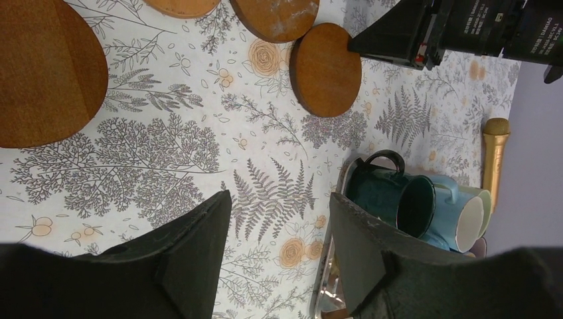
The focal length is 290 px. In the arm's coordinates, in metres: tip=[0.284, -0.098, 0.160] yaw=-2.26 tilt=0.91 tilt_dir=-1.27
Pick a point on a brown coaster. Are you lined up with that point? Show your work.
Brown coaster: at (325, 66)
Going straight down, the gripper lands at: (188, 162)
Error right in the image ≈ 0.159 m
Error up in the image ≈ 0.103 m
Image right, in the arm's axes = (cos(yaw), sin(yaw)) = (cos(-2.26), sin(-2.26)) = (-0.636, -0.772)
Image up, in the arm's axes = (-sin(yaw), cos(yaw)) = (0.772, -0.636)
Move = error right × image right + error up × image up = 0.159 × (-0.636, -0.772) + 0.103 × (0.772, -0.636) = (-0.022, -0.188) m
Goal = tip + move = (0.284, -0.098) + (-0.022, -0.188) = (0.262, -0.286) m
Length of the move = √((-0.022)² + (-0.188)²) = 0.189 m
Lined up (within 0.02 m)? 0.189 ≥ 0.02, so no
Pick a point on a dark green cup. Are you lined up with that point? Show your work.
Dark green cup: at (394, 194)
Going straight down, the gripper lands at: (188, 162)
Error right in the image ≈ 0.221 m
Error up in the image ≈ -0.048 m
Image right, in the arm's axes = (cos(yaw), sin(yaw)) = (cos(-2.26), sin(-2.26)) = (-0.636, -0.772)
Image up, in the arm's axes = (-sin(yaw), cos(yaw)) = (0.772, -0.636)
Move = error right × image right + error up × image up = 0.221 × (-0.636, -0.772) + (-0.048) × (0.772, -0.636) = (-0.178, -0.140) m
Goal = tip + move = (0.284, -0.098) + (-0.178, -0.140) = (0.106, -0.238) m
Length of the move = √((-0.178)² + (-0.140)²) = 0.226 m
Lined up (within 0.02 m)? 0.226 ≥ 0.02, so no
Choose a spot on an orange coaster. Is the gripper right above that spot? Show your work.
Orange coaster: at (278, 20)
Going straight down, the gripper lands at: (188, 162)
Error right in the image ≈ 0.092 m
Error up in the image ≈ 0.141 m
Image right, in the arm's axes = (cos(yaw), sin(yaw)) = (cos(-2.26), sin(-2.26)) = (-0.636, -0.772)
Image up, in the arm's axes = (-sin(yaw), cos(yaw)) = (0.772, -0.636)
Move = error right × image right + error up × image up = 0.092 × (-0.636, -0.772) + 0.141 × (0.772, -0.636) = (0.050, -0.161) m
Goal = tip + move = (0.284, -0.098) + (0.050, -0.161) = (0.334, -0.259) m
Length of the move = √(0.050² + (-0.161)²) = 0.169 m
Lined up (within 0.02 m)? 0.169 ≥ 0.02, so no
